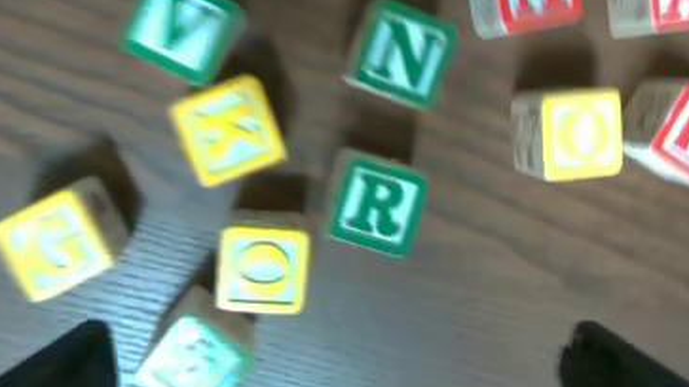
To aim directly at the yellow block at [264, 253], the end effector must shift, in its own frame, down.
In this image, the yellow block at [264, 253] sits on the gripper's left.
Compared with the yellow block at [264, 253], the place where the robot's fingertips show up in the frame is lower.
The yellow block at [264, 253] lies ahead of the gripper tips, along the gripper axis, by 0.103 meters.
